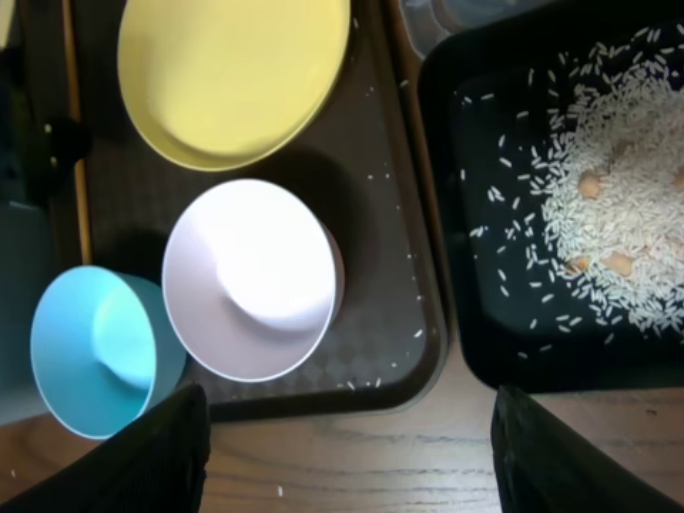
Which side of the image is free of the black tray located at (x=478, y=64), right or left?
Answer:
left
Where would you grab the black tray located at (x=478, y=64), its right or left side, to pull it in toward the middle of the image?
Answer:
left
